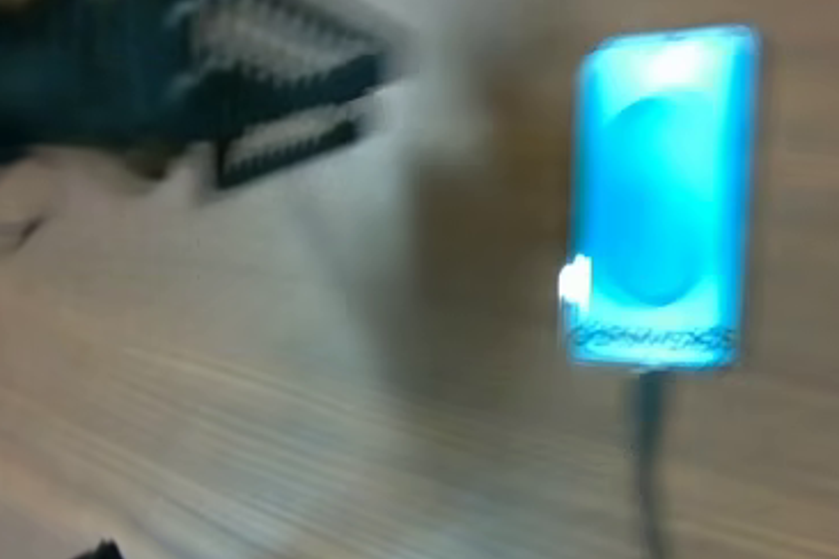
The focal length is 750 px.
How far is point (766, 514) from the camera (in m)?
0.314
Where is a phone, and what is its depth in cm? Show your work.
Location: (654, 271)
Edge pixels: (645, 368), (670, 32)
Size in pixels = sqrt((670 - 645)**2 + (368 - 32)**2) = 337 px
Real size ~ 15.2 cm
Depth = focal length * real size / size in pixels = 750 * 15.2 / 337 = 33.8 cm
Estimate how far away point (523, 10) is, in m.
0.368
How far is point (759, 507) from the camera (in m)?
0.315
